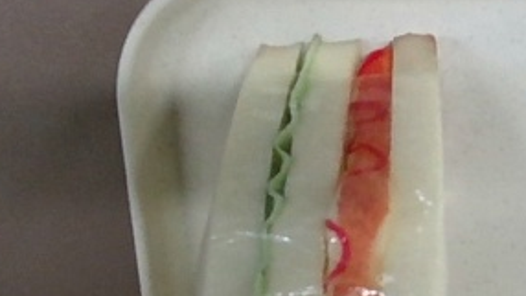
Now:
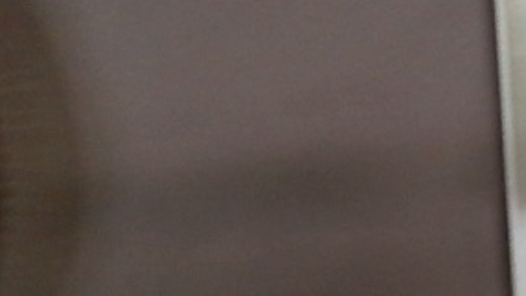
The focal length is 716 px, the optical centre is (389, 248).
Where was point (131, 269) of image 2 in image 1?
out of view
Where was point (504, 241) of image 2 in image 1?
out of view
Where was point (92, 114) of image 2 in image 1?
out of view
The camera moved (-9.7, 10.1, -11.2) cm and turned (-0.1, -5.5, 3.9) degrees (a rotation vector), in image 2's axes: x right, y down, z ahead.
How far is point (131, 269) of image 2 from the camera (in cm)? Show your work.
Match in image 1: out of view, so can't triangulate
Depth by eye ≈ 37.7 cm
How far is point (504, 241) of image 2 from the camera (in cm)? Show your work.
Match in image 1: out of view, so can't triangulate
Depth by eye ≈ 35.0 cm
